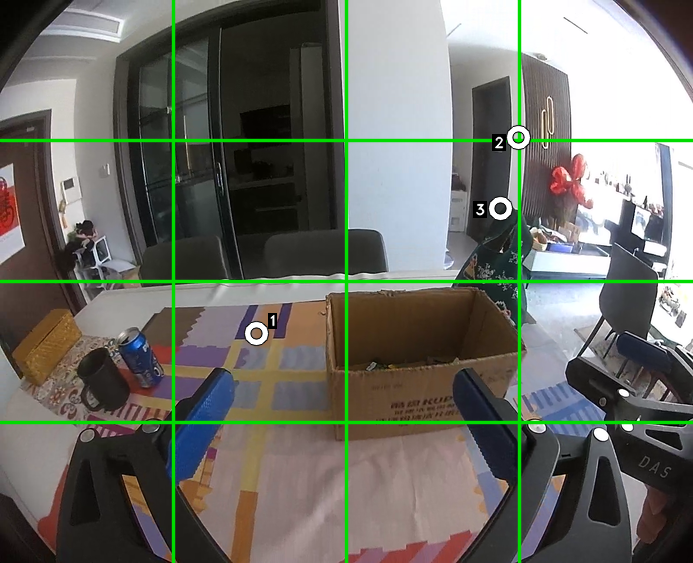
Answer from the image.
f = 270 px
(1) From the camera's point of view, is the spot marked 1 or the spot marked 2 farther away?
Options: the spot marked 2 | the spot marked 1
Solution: the spot marked 2
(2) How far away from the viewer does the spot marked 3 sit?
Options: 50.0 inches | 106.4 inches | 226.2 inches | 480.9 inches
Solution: 106.4 inches
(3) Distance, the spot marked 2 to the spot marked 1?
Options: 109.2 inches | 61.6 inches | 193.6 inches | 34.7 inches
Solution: 109.2 inches
